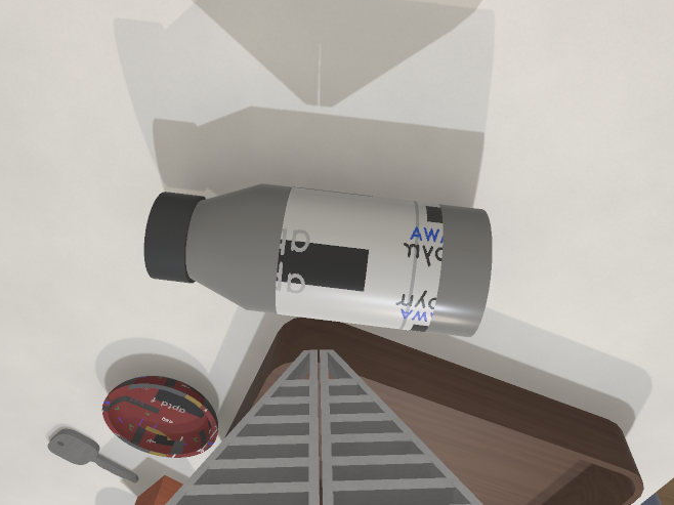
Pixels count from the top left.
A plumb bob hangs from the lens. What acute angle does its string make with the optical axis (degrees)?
37
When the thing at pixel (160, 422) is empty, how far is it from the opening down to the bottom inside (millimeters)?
9
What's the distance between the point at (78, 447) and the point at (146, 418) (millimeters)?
53
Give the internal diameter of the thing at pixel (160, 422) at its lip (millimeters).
51
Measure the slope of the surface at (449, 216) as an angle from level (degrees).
89
